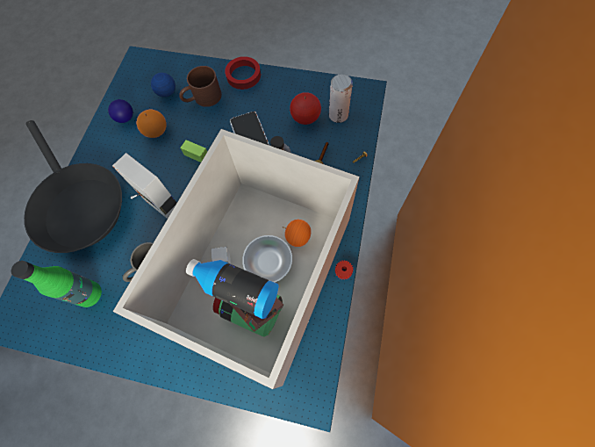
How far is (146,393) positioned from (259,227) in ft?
3.827

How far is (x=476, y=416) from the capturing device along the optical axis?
0.633m

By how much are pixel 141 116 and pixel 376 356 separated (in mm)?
1338

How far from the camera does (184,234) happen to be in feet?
2.553

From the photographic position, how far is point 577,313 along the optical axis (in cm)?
42.5

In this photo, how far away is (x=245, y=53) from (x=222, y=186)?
5.858 feet

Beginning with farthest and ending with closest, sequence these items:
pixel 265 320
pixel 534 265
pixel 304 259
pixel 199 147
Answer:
1. pixel 199 147
2. pixel 304 259
3. pixel 265 320
4. pixel 534 265

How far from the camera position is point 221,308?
0.789 metres

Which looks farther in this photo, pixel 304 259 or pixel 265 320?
pixel 304 259

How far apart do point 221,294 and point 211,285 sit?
0.076 ft

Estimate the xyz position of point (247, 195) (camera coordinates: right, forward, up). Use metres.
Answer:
(-0.126, 0.967, 0.071)

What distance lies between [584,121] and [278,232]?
24.56 inches

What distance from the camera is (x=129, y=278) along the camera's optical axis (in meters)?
0.863

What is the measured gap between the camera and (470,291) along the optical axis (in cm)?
75.1

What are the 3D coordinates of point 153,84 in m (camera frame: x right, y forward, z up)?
(-0.401, 1.044, 0.385)

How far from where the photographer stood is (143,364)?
32.77 inches

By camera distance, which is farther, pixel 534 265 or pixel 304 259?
pixel 304 259

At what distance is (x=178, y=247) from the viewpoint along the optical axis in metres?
0.774

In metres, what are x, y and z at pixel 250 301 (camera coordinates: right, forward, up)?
(-0.082, 0.667, -0.134)

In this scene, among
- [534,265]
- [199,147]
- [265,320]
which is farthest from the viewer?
[199,147]

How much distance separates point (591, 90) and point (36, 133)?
1.163m

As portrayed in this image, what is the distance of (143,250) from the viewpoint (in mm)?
873
